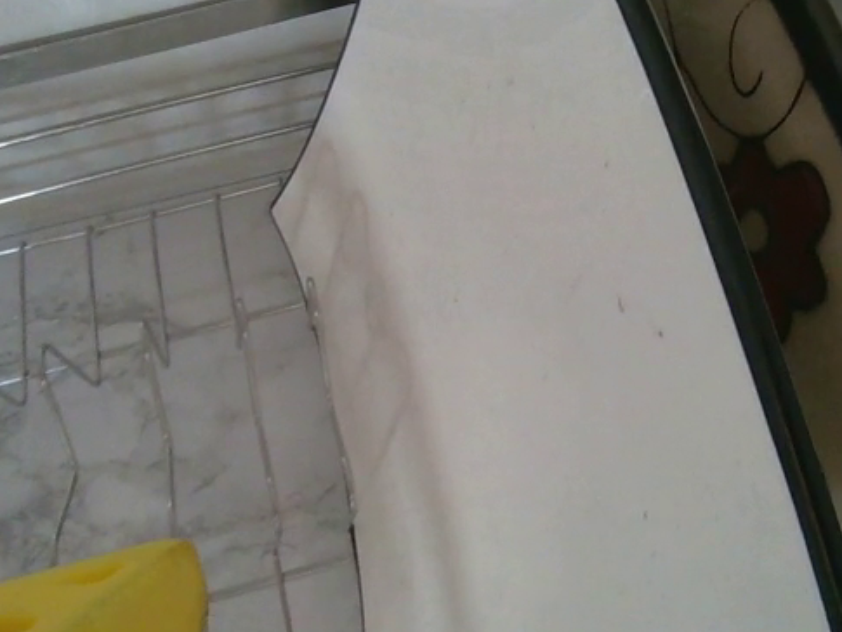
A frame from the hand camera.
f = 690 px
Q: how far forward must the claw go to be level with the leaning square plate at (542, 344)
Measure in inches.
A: 2.3 inches from the fingertips.
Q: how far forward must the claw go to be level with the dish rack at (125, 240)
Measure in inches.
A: 9.6 inches from the fingertips.
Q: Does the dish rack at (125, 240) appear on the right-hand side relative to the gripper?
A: no
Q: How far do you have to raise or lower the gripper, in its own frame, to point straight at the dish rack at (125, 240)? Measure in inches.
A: Go 1.3 inches down.
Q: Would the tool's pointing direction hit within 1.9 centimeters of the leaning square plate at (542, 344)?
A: yes
